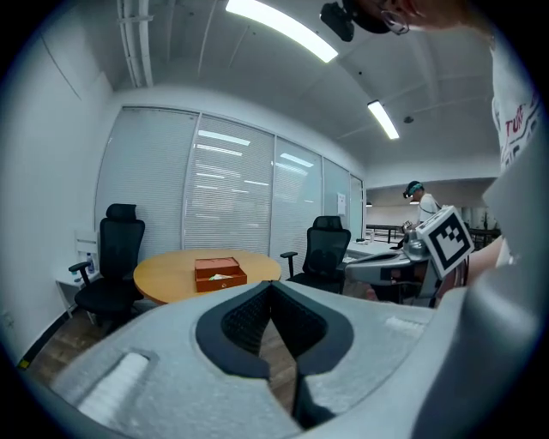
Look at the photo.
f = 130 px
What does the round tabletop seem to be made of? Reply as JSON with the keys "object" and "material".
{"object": "round tabletop", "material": "wood or wood-look laminate"}
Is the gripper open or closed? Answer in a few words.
Partly open, with the tips close together.
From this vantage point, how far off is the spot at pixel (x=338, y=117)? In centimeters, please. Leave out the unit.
268
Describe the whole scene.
This is a wide-angle view of a bright office-like room with white walls, long ceiling lights and glass partitions with blinds. A round table with a reddish-brown box on it stands between two black office chairs. A person is close to the camera on the right, near a device with a black-and-white square marker, and another person in a light top is farther back.
